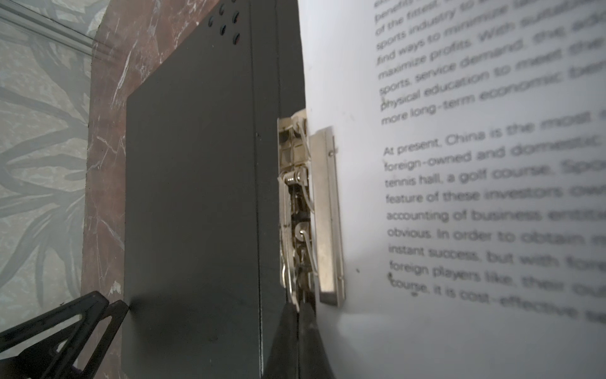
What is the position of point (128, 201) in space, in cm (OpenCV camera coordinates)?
(-20.4, 1.1, 26.2)

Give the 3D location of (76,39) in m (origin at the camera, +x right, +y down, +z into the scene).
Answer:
(-0.502, -0.327, 0.490)

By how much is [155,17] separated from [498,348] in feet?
1.21

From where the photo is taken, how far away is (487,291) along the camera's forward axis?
0.204ft

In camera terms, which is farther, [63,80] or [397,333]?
[63,80]

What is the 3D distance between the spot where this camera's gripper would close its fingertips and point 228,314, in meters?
0.06

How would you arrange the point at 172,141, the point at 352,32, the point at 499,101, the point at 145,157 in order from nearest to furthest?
1. the point at 499,101
2. the point at 352,32
3. the point at 172,141
4. the point at 145,157

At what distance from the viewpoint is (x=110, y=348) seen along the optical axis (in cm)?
27.7

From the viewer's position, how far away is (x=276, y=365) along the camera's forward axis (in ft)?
0.20

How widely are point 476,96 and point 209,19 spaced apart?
0.627 feet

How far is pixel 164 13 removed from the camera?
0.23m

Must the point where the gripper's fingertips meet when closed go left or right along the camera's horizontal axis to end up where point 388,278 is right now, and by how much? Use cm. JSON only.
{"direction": "right", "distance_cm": 3.5}

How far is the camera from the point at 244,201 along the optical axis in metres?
0.13

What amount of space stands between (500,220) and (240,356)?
138mm

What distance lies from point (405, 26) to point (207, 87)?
137 millimetres

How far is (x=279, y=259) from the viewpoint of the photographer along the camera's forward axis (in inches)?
4.33

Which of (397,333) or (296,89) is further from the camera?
(296,89)

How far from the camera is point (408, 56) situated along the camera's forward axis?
7.8cm

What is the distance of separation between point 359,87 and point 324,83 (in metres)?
0.02

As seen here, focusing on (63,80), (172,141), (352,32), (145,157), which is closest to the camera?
(352,32)

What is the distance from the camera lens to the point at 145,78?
256mm

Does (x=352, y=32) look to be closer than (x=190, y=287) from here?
Yes

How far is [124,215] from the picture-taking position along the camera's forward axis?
0.27 meters

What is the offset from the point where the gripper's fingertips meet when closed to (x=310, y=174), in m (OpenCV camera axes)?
(0.008, -0.057, 0.003)

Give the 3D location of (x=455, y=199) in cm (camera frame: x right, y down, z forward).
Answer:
(5.1, 0.2, 6.8)

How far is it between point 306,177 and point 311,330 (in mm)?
57

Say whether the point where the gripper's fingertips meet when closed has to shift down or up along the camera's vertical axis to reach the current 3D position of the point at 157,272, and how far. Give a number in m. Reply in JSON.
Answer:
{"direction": "down", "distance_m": 0.020}
